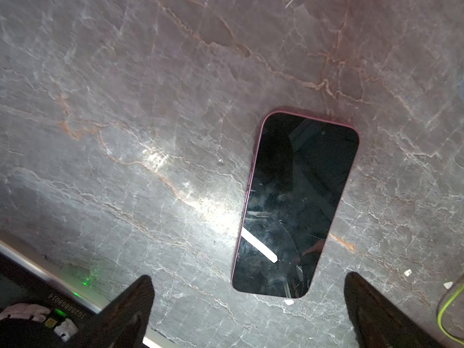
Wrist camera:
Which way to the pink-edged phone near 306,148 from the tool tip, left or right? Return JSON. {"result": "right"}
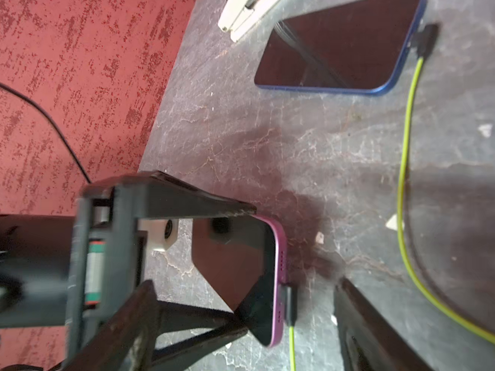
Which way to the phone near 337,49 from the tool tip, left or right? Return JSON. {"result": "right"}
